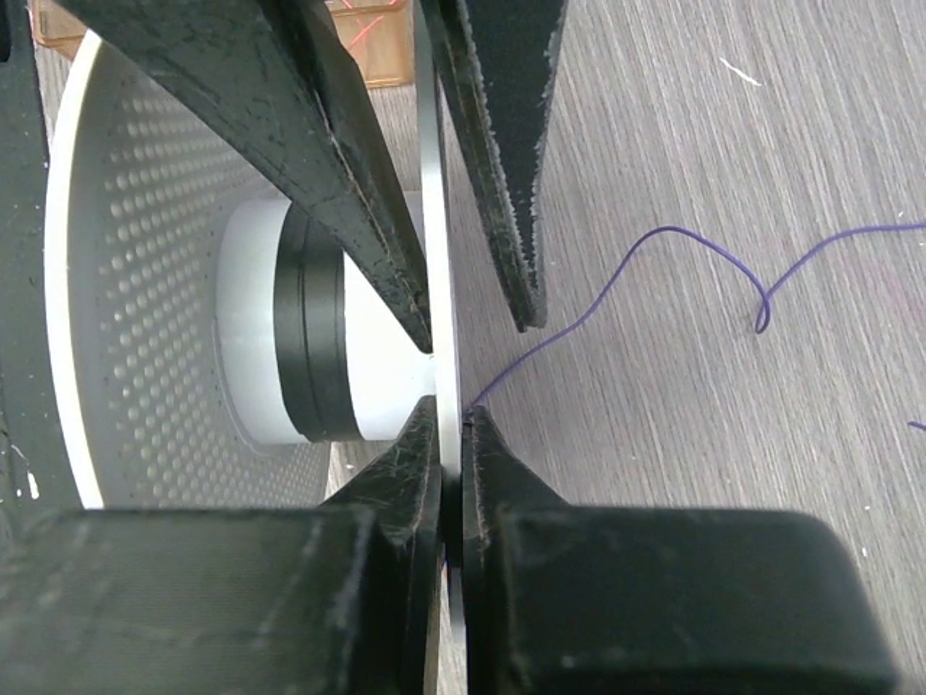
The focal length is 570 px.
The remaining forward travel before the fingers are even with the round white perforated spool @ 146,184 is 2.3 cm.
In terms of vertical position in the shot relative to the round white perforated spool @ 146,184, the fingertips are further down.
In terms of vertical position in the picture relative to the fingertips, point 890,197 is further up.
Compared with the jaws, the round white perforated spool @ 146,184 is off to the left.
